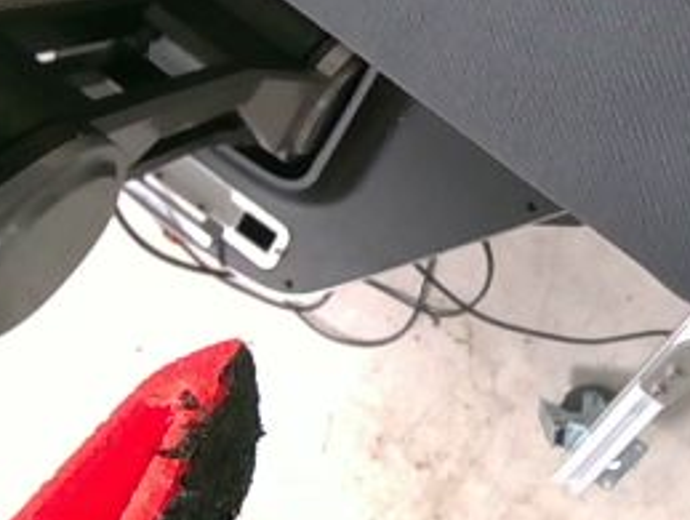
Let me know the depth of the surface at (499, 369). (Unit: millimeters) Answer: 1464 mm
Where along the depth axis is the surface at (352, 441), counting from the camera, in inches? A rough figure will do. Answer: 67 in
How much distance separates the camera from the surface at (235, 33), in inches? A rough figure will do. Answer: 32 in
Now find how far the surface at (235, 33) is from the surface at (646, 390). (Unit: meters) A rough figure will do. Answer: 0.65 m
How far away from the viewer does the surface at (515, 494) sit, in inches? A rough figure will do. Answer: 62 in
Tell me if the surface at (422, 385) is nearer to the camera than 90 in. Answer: yes
